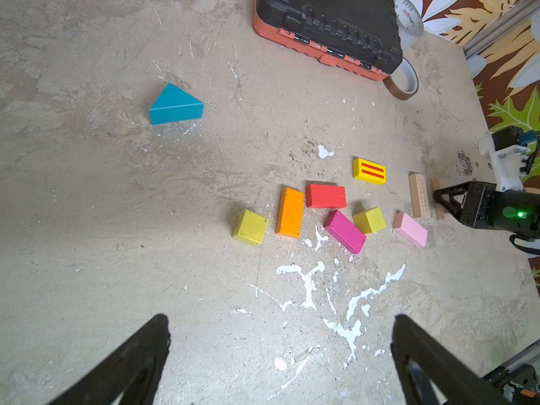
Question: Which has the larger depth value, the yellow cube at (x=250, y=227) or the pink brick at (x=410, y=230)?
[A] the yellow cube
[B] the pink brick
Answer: B

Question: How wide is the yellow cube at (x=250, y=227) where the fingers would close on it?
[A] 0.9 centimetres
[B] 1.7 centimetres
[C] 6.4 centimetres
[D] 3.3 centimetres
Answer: D

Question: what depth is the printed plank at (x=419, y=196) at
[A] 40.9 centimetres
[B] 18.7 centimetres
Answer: A

